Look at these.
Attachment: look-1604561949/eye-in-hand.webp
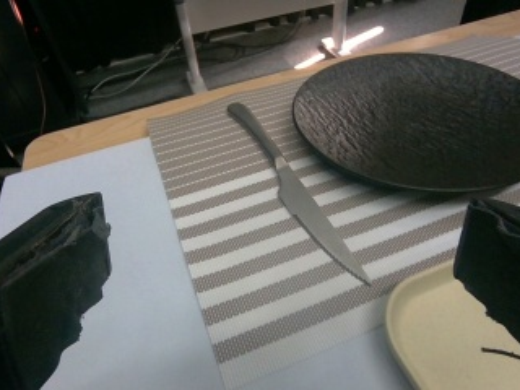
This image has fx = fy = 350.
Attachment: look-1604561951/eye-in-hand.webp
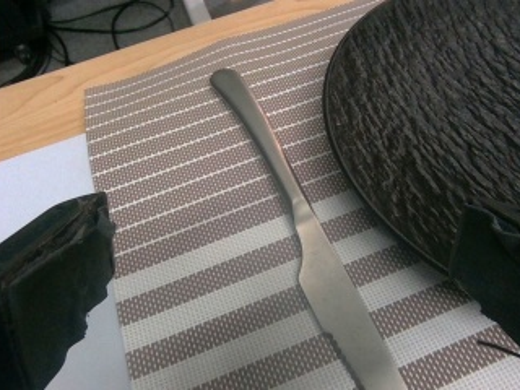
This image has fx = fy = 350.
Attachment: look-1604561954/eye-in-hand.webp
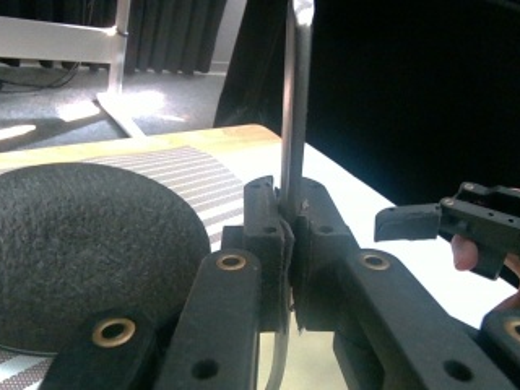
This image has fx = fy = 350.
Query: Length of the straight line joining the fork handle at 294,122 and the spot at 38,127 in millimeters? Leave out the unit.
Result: 1727
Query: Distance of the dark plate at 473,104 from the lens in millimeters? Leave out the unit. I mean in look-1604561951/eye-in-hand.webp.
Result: 189
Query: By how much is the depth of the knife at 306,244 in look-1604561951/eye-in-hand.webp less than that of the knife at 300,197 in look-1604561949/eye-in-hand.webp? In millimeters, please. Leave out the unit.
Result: 104
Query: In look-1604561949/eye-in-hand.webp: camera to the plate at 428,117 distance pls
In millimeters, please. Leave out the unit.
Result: 317
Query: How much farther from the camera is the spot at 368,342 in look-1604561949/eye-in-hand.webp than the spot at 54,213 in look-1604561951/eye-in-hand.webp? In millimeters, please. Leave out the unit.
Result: 114
